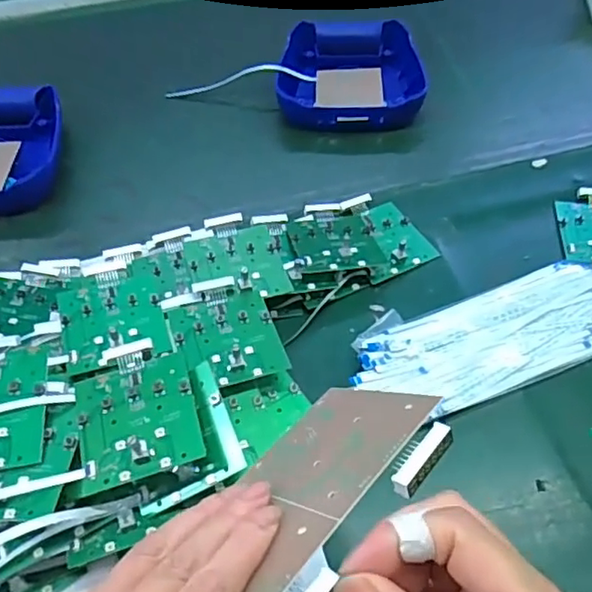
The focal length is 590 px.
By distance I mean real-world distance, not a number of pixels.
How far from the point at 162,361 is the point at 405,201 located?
30.2 cm

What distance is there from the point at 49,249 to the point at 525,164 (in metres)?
0.498

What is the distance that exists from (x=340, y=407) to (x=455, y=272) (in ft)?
0.915

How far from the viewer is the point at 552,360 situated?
47.0 cm

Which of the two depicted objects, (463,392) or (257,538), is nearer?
(257,538)

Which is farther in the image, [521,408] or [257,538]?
[521,408]

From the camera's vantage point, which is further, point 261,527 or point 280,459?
point 280,459

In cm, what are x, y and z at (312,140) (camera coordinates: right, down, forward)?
(2.0, -18.2, 69.0)

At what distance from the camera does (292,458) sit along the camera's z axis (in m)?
0.281

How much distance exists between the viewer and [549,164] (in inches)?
24.52

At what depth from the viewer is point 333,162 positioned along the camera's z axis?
0.675 metres

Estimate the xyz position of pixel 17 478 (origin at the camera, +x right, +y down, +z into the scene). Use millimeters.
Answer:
(-169, 111, 358)

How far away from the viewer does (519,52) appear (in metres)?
0.853

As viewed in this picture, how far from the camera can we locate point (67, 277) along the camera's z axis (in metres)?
0.522

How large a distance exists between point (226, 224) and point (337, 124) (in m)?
0.222

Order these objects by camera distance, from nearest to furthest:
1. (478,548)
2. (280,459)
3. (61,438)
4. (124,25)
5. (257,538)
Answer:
(478,548) < (257,538) < (280,459) < (61,438) < (124,25)

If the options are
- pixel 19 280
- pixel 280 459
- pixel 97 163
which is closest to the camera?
pixel 280 459

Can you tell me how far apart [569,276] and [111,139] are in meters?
0.506

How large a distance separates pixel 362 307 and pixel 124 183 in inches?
12.19

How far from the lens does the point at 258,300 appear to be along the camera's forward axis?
47.5cm

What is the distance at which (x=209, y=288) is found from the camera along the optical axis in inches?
18.62

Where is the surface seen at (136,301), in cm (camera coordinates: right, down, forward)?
(-12.6, 0.4, 46.5)

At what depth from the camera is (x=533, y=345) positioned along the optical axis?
1.569 ft
